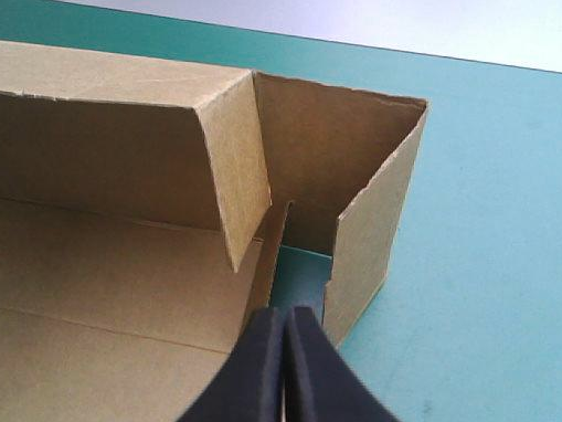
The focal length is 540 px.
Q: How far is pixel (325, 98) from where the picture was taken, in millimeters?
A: 341 millimeters.
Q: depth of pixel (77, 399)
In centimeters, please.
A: 40.0 centimeters.
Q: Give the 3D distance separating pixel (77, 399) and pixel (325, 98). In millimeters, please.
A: 278 millimeters.
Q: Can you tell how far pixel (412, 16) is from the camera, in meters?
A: 1.125 meters.
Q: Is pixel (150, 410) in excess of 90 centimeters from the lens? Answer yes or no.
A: No.
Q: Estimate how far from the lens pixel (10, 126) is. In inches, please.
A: 14.7 inches.
